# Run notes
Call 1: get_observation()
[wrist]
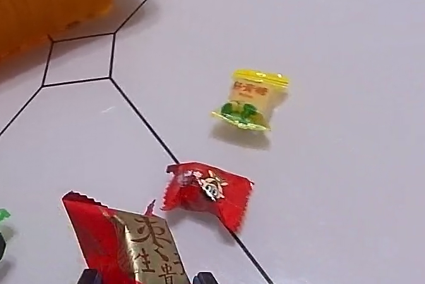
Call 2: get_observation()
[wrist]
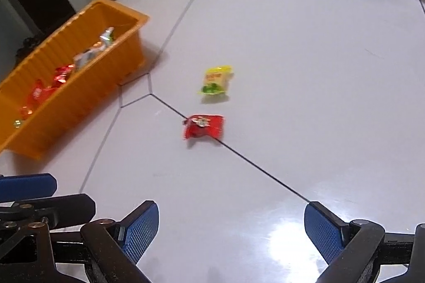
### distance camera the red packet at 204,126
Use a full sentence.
By my estimate, the red packet at 204,126 is 295mm from the camera.

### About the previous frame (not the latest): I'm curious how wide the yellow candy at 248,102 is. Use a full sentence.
The span of the yellow candy at 248,102 from edge to edge is 26mm.

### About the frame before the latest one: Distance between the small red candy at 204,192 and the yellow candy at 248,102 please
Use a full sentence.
The actual distance between the small red candy at 204,192 and the yellow candy at 248,102 is close to 61mm.

